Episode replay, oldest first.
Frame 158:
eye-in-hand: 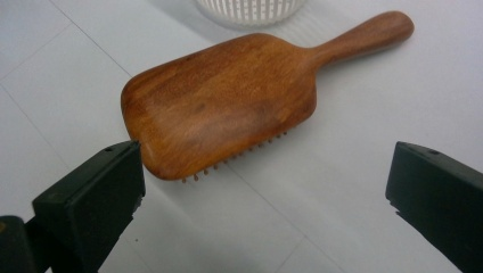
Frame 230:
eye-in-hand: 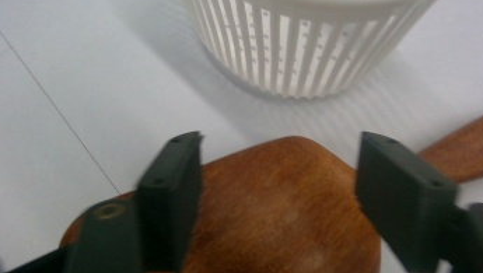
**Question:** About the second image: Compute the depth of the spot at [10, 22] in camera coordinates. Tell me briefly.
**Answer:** The camera depth at the spot at [10, 22] is 9 inches.

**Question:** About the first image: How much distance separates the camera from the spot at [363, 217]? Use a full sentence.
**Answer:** The z-distance from the camera to the spot at [363, 217] is 7 inches.

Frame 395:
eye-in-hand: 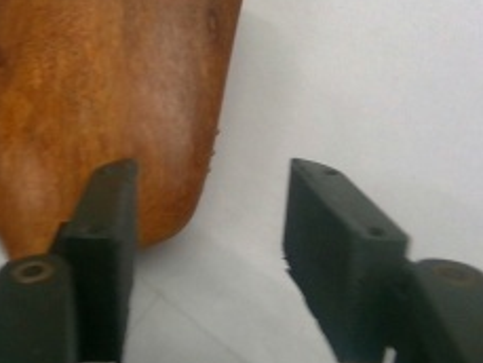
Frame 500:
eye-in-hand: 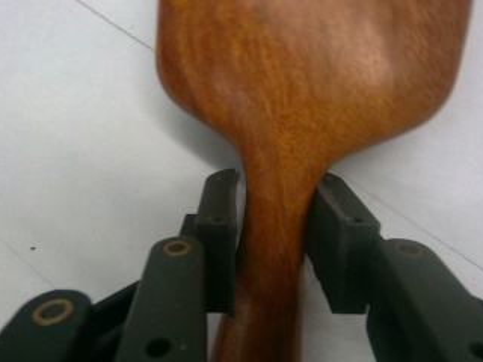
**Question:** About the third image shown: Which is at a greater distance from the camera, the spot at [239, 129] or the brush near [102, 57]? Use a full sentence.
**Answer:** Between the spot at [239, 129] and the brush near [102, 57], the one lying at greater depth is the spot at [239, 129].

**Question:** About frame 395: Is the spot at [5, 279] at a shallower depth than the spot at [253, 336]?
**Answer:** yes

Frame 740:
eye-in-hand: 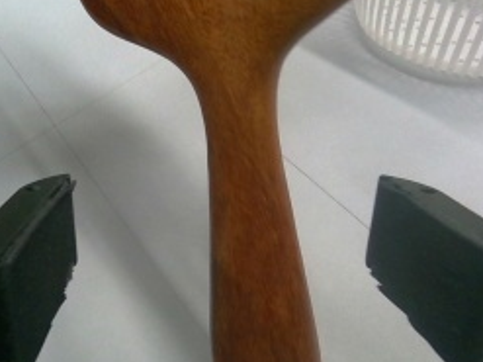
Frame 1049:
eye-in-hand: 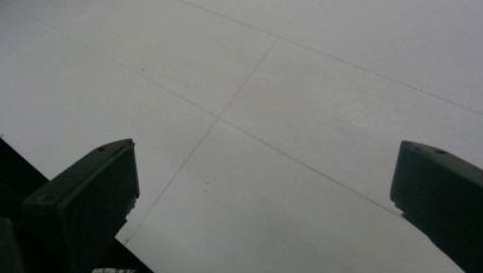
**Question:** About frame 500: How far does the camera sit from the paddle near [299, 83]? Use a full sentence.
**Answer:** The paddle near [299, 83] has a depth from the camera of 3 inches.

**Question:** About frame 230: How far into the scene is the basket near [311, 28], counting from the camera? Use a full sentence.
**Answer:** Measured from the camera, the basket near [311, 28] is 4 inches away.

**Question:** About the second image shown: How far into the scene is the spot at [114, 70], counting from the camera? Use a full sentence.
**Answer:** The spot at [114, 70] has a depth from the camera of 8 inches.

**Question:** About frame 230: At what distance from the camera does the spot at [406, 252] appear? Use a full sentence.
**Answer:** The spot at [406, 252] appears at a camera distance of 3 inches.

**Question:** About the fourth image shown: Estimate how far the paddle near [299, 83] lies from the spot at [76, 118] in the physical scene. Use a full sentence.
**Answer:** A straight line from the spot at [76, 118] to the paddle near [299, 83] would be 4 inches long.

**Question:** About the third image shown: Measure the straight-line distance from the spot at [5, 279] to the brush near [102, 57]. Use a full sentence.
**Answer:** A straight line from the spot at [5, 279] to the brush near [102, 57] would be 3 inches long.

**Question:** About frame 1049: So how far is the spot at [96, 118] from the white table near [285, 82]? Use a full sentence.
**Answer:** The Euclidean distance from the spot at [96, 118] to the white table near [285, 82] measures 6 inches.

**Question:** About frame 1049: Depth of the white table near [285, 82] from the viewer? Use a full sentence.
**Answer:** The white table near [285, 82] lies at roughly 8 inches from the camera.

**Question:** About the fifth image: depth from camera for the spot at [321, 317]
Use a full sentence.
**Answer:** From the lens, the spot at [321, 317] is about 8 inches away.

